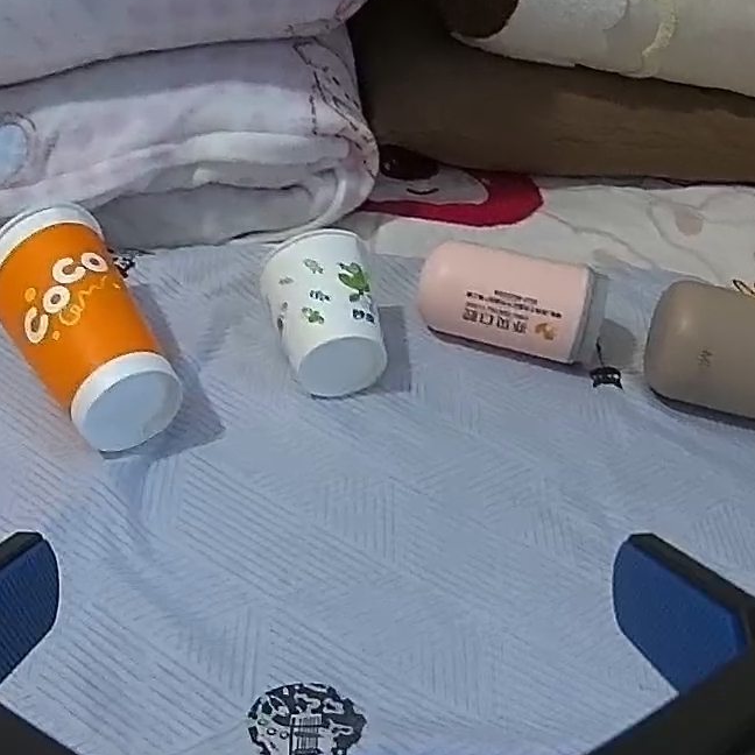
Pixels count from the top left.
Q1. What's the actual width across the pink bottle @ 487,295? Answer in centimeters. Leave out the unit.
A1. 5.8

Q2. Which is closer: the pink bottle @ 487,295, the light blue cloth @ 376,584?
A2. light blue cloth

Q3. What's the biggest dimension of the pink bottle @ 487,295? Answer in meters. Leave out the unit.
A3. 0.114

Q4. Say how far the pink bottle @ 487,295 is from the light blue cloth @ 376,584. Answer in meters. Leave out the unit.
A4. 0.196

